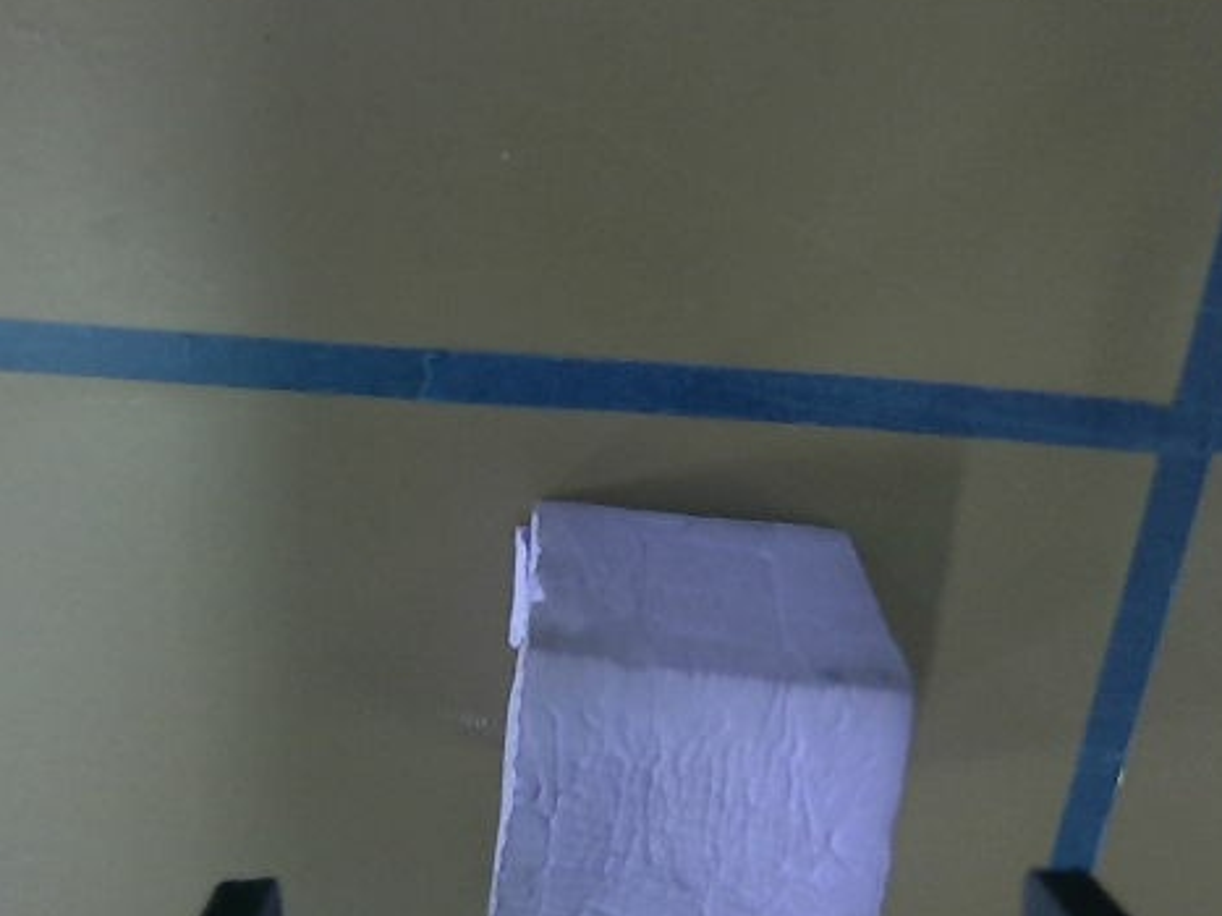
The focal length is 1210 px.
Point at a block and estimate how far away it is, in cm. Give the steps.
Pixel: (713, 700)
Edge pixels: (508, 731), (904, 770)
Size in the image = √((904 − 508)² + (770 − 731)²) = 398 px
True size ≈ 5.9 cm
Distance from the camera = focal length × true size ÷ size in the image = 1210 × 5.9 ÷ 398 = 17.9 cm
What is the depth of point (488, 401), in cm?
22.4
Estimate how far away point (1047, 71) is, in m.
0.203
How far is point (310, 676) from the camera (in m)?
0.244
